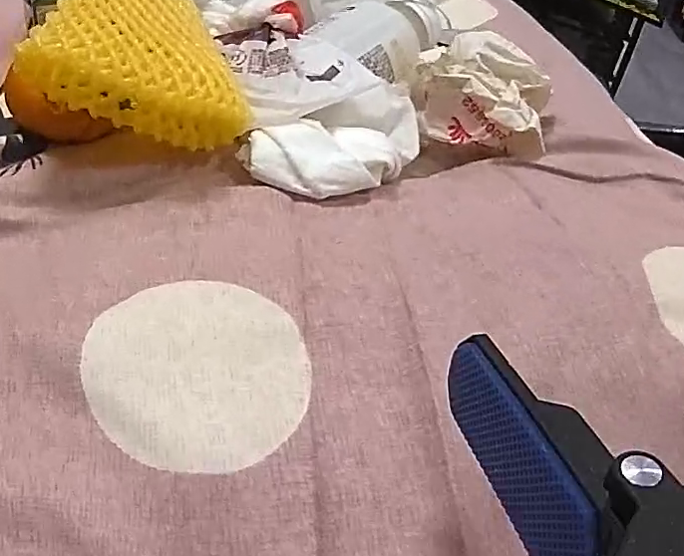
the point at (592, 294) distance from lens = 8.4 inches
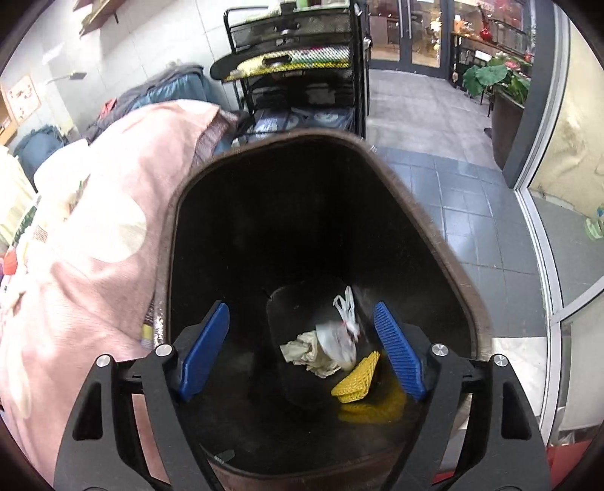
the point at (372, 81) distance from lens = 99.8 inches
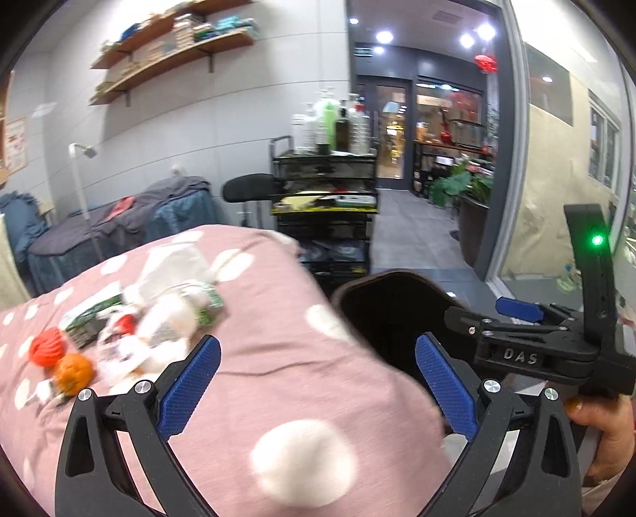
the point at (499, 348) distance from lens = 4.2 inches
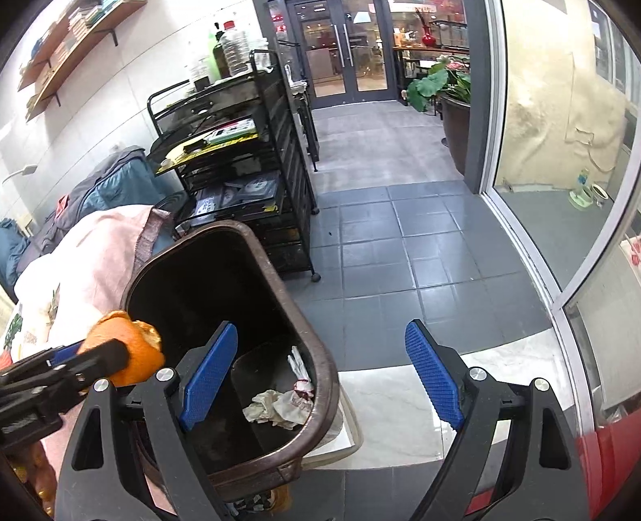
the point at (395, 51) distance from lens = 104.0 inches
